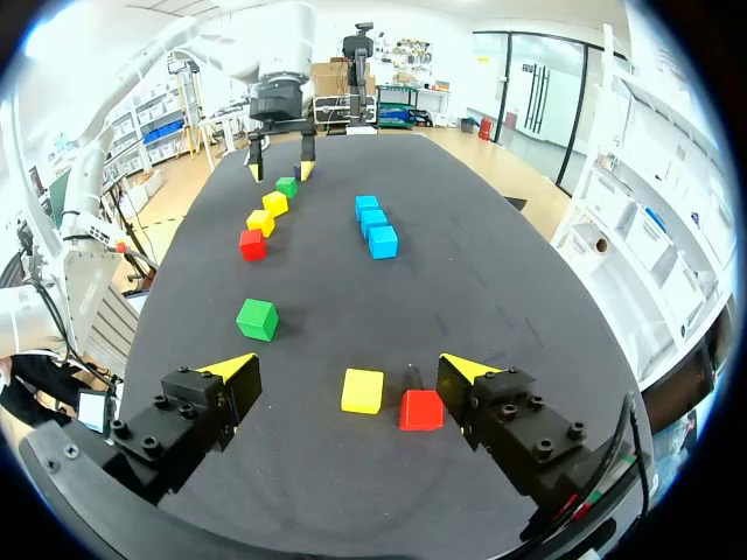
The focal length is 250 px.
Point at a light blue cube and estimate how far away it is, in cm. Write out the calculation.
Location: (382, 238)
Edge pixels: (383, 226), (383, 258)
Apparent size = 258 − 226 = 32 px
Physical size ≈ 4.1 cm
Distance = focal length × physical size ÷ apparent size = 250 × 4.1 ÷ 32 = 32.0 cm
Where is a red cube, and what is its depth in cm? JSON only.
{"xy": [421, 414], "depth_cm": 16.0}
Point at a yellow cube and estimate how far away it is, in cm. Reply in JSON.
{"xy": [364, 385], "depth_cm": 17.7}
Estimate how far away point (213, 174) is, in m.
0.548
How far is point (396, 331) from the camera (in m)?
0.246
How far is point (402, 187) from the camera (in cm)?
46.2
